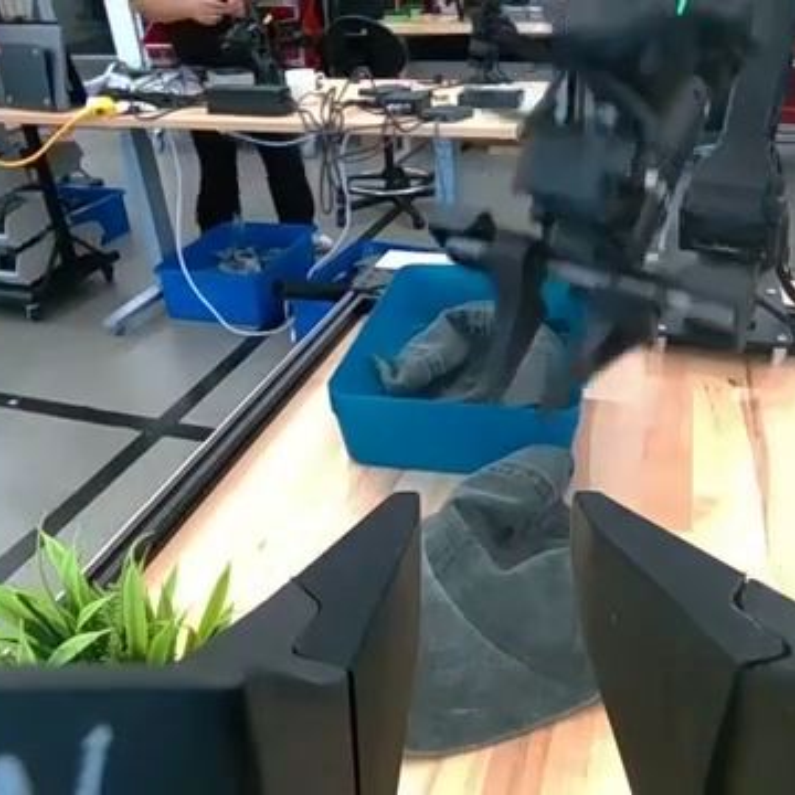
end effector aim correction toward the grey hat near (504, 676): right 2.6 cm and down 20.7 cm
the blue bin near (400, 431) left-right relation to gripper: left
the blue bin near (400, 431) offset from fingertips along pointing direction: 38.4 cm
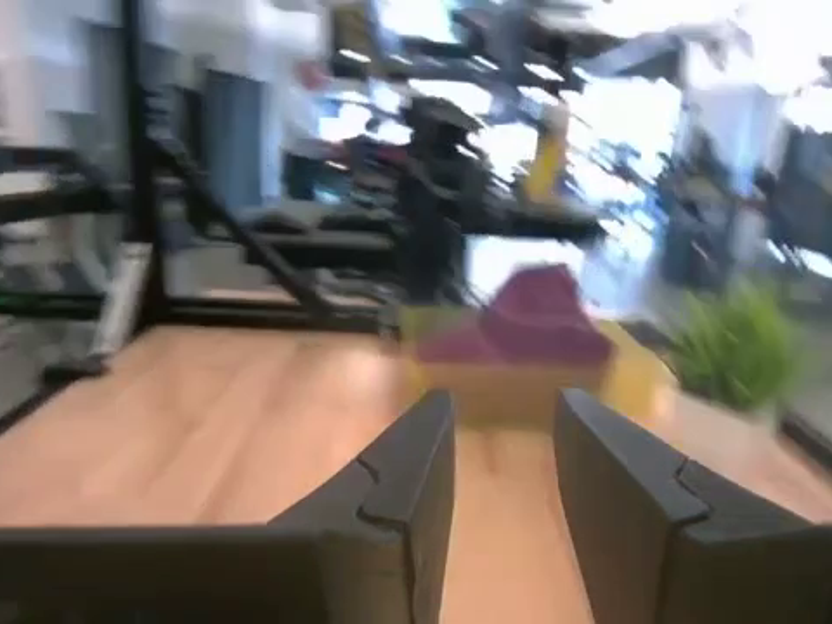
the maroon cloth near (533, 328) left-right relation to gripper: right
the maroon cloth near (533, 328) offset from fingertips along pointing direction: 38.8 cm
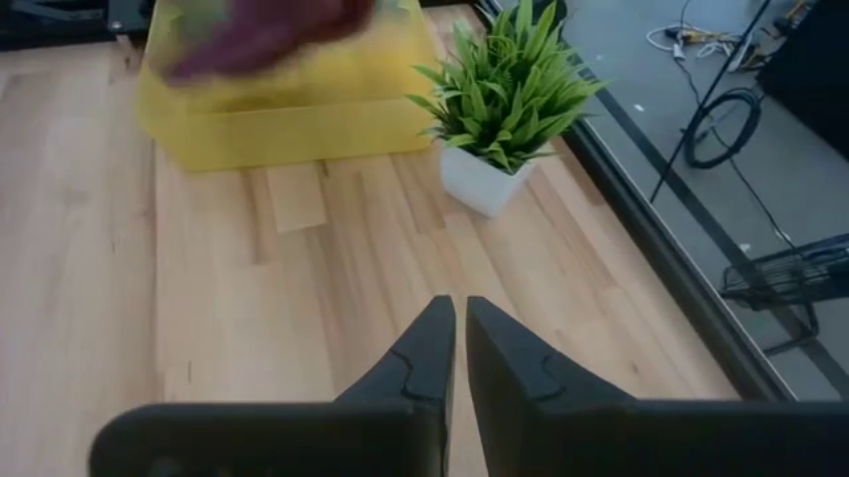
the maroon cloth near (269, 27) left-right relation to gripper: left
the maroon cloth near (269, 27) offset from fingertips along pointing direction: 25.8 cm
